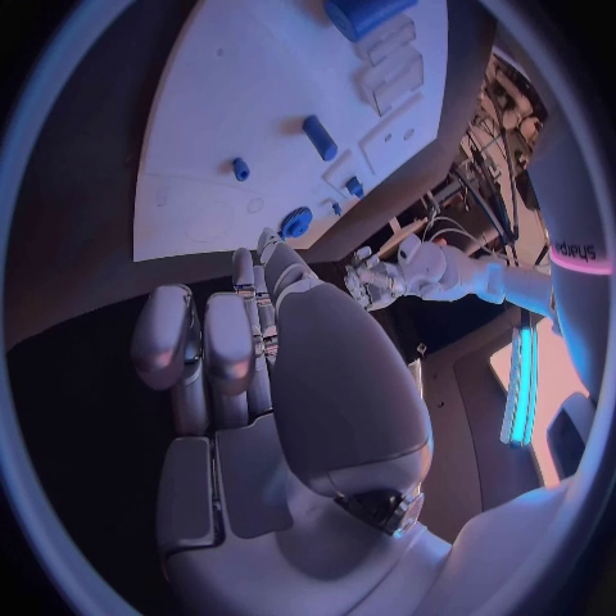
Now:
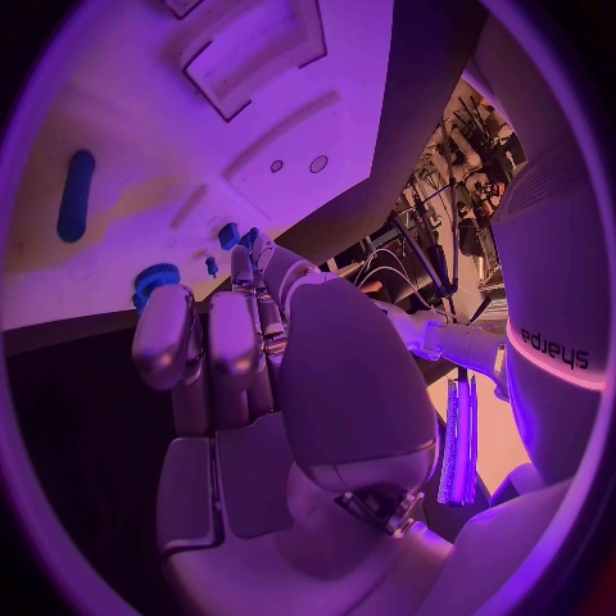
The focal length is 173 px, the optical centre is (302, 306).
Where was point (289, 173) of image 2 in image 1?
[393, 141]
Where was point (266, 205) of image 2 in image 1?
[375, 164]
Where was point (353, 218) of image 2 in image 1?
[423, 173]
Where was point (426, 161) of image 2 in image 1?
[478, 106]
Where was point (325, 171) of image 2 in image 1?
[411, 138]
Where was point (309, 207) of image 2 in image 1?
[397, 165]
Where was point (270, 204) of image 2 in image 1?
[377, 163]
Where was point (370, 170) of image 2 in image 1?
[436, 133]
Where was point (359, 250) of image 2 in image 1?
[422, 208]
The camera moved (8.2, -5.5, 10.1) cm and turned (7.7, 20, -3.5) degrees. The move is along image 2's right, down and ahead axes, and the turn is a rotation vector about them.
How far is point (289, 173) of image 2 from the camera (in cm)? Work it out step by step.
In image 1: (393, 141)
Lens distortion: too large to triangulate
Depth by eye ≈ 15.6 cm
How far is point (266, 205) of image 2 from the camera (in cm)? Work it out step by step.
In image 1: (375, 164)
Lens distortion: too large to triangulate
Depth by eye ≈ 18.6 cm
